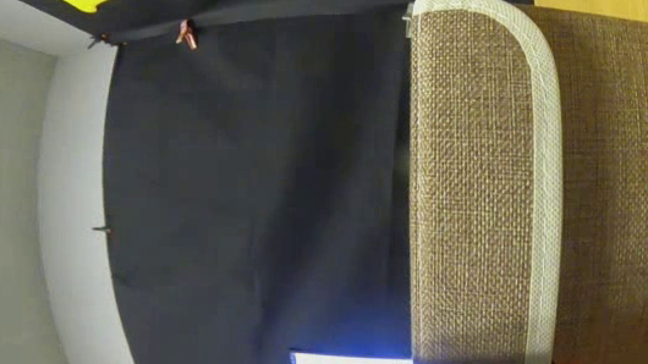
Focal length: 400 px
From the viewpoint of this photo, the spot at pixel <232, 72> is 1229 mm away.
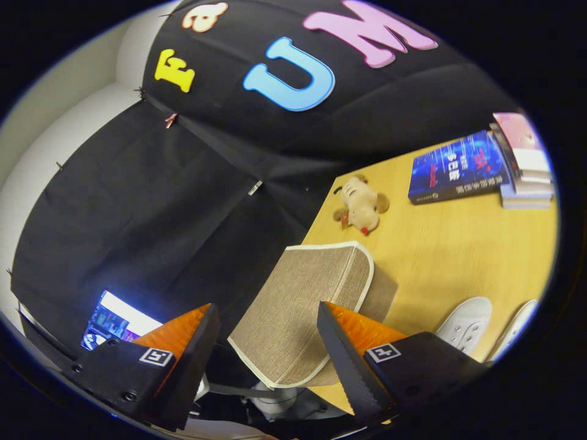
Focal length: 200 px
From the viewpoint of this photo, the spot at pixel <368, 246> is 506 mm away.
